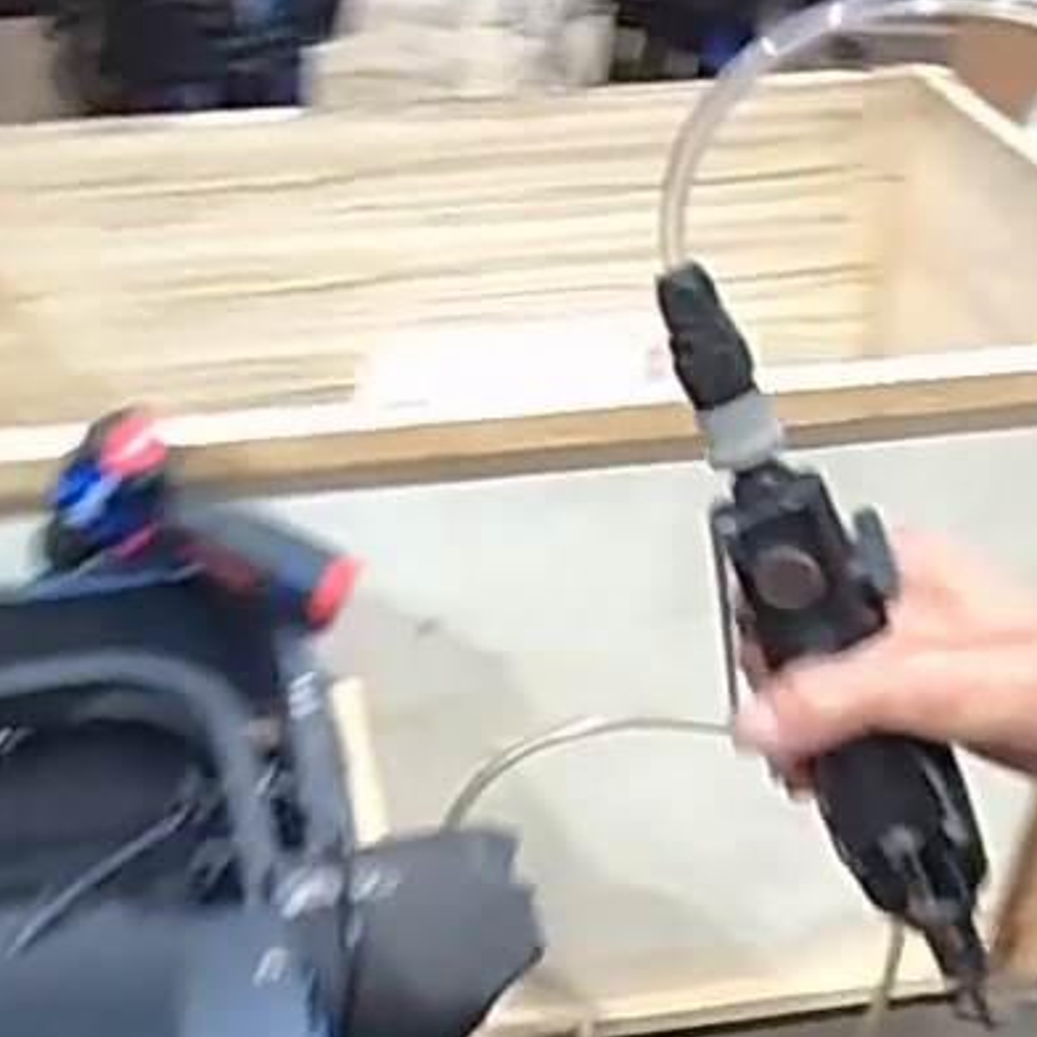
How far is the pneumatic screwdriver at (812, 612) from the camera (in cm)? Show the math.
Opposite edges: (706, 272), (927, 949)
Real size across the view ≈ 24.3 cm
Size in pixels = √((927 - 706)² + (949 - 272)²) = 712 px
Focal length ≈ 1530 px
Distance from the camera = focal length × real size / size in pixels = 1530 × 24.3 / 712 = 52.2 cm
